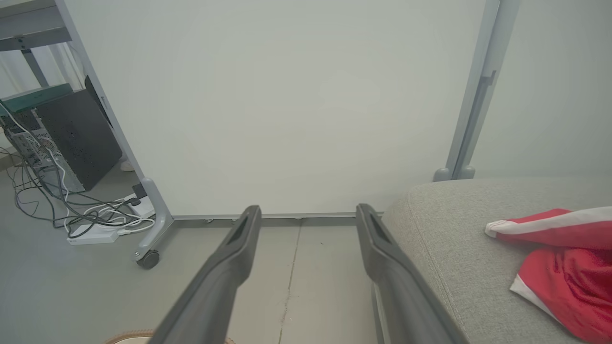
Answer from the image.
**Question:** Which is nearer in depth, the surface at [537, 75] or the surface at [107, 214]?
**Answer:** the surface at [537, 75]

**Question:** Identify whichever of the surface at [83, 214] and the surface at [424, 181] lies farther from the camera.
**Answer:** the surface at [83, 214]

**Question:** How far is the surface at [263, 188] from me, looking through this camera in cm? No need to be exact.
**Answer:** 76 centimetres

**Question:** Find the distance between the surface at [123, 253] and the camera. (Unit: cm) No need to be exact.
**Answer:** 79 centimetres

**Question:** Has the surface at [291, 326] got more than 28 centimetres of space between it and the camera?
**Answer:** yes

